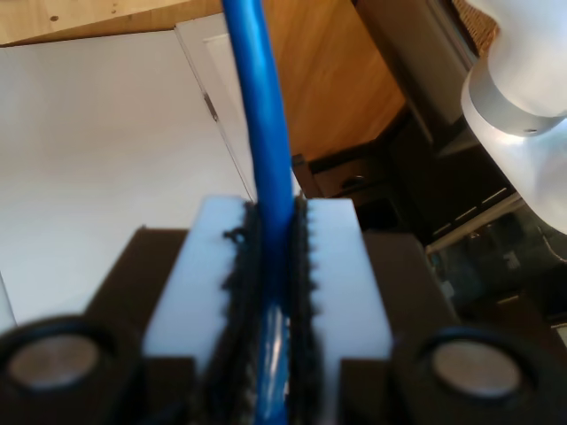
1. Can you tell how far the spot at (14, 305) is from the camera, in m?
1.16
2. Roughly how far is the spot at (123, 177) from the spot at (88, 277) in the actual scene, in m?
0.30
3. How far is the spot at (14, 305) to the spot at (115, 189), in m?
0.38
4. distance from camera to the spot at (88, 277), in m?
1.26
